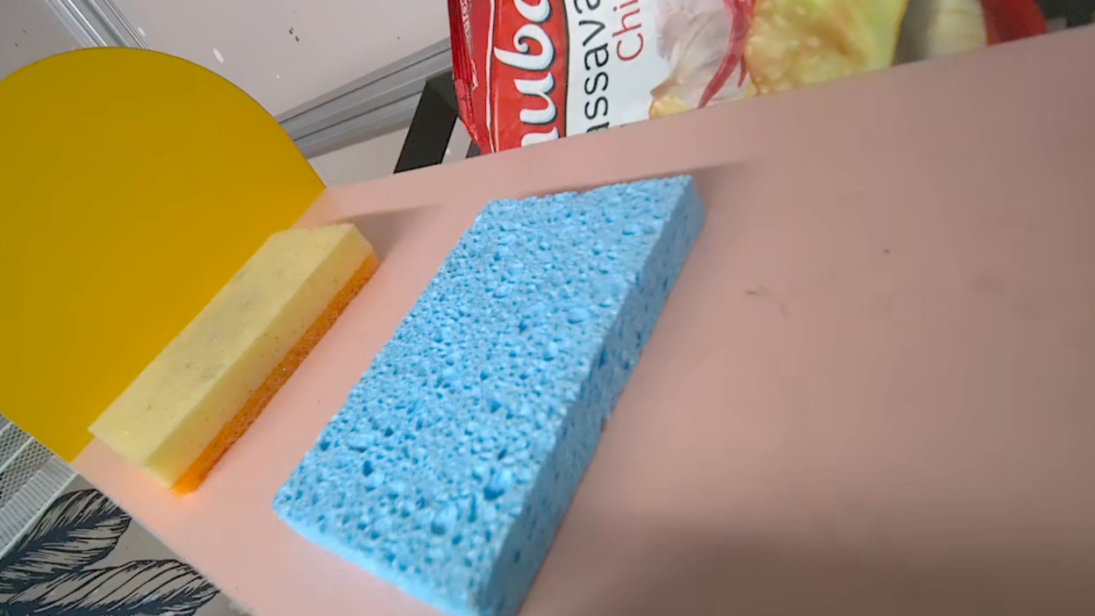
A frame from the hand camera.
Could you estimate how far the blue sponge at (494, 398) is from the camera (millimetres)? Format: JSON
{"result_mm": 140}
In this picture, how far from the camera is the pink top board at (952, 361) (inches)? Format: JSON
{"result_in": 4.2}
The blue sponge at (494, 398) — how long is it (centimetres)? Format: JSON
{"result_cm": 11.8}
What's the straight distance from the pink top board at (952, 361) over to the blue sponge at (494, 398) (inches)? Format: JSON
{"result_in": 3.5}
